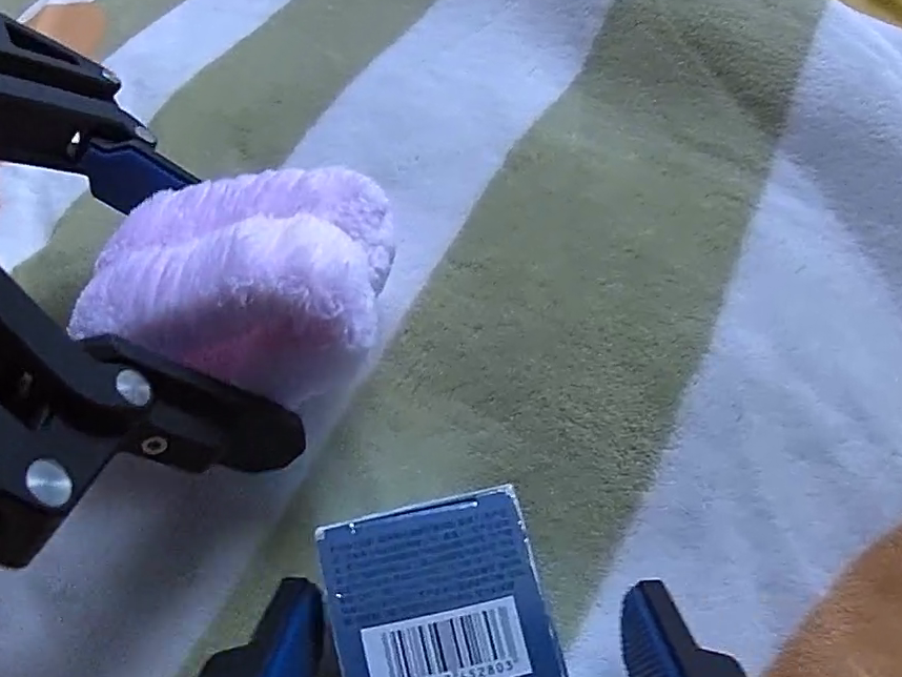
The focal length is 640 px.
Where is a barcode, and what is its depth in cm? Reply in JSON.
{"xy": [446, 651], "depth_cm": 10.3}
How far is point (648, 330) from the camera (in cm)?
15.0
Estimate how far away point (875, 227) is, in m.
0.151
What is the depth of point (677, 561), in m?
0.131
